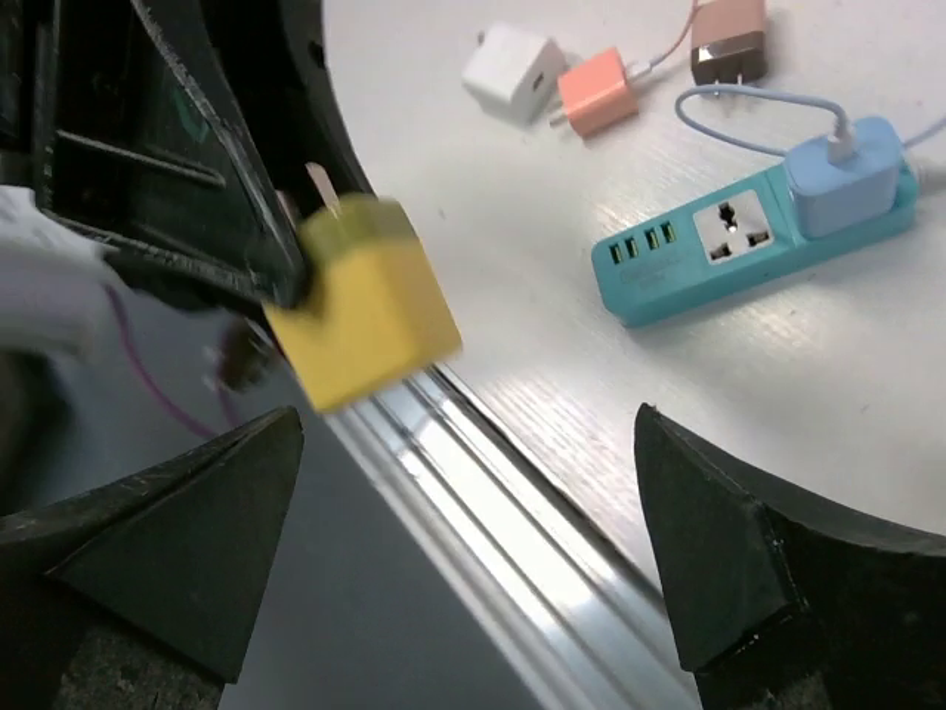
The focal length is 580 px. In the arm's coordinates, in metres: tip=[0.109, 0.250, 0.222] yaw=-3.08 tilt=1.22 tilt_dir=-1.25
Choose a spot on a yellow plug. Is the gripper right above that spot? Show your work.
Yellow plug: at (373, 324)
Spot straight below the gripper: (700, 469)
Gap right in the image ≈ -0.004 m
Gap up in the image ≈ 0.020 m
Image right, in the arm's axes = (cos(yaw), sin(yaw)) = (cos(-3.08), sin(-3.08)) = (-0.998, -0.062)
Image up, in the arm's axes = (-sin(yaw), cos(yaw)) = (0.062, -0.998)
Move = gap right × image right + gap up × image up = -0.004 × (-0.998, -0.062) + 0.020 × (0.062, -0.998) = (0.005, -0.020) m
New position = tip + move = (0.109, 0.250) + (0.005, -0.020) = (0.114, 0.230) m
Distance to move = √(0.005² + (-0.020)²) = 0.021 m
Lined up (within 0.02 m)? 0.021 ≥ 0.02, so no
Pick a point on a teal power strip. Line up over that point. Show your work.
Teal power strip: at (674, 262)
Spot straight below the gripper: (700, 469)
Gap right in the image ≈ 0.005 m (as if seen from straight overhead; perspective puts the point's pixel left of the landing spot)
Gap up in the image ≈ 0.110 m
Image right, in the arm's axes = (cos(yaw), sin(yaw)) = (cos(-3.08), sin(-3.08)) = (-0.998, -0.062)
Image up, in the arm's axes = (-sin(yaw), cos(yaw)) = (0.062, -0.998)
Move = gap right × image right + gap up × image up = 0.005 × (-0.998, -0.062) + 0.110 × (0.062, -0.998) = (0.002, -0.110) m
New position = tip + move = (0.109, 0.250) + (0.002, -0.110) = (0.111, 0.140) m
Distance to move = √(0.002² + (-0.110)²) = 0.110 m
Already lined up (within 0.02 m)? 0.110 ≥ 0.02, so no
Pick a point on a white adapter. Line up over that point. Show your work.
White adapter: at (513, 70)
Spot straight below the gripper: (700, 469)
Gap right in the image ≈ -0.092 m
Gap up in the image ≈ 0.277 m
Image right, in the arm's axes = (cos(yaw), sin(yaw)) = (cos(-3.08), sin(-3.08)) = (-0.998, -0.062)
Image up, in the arm's axes = (-sin(yaw), cos(yaw)) = (0.062, -0.998)
Move = gap right × image right + gap up × image up = -0.092 × (-0.998, -0.062) + 0.277 × (0.062, -0.998) = (0.109, -0.271) m
New position = tip + move = (0.109, 0.250) + (0.109, -0.271) = (0.218, -0.021) m
Distance to move = √(0.109² + (-0.271)²) = 0.292 m
Already lined up (within 0.02 m)? 0.292 ≥ 0.02, so no
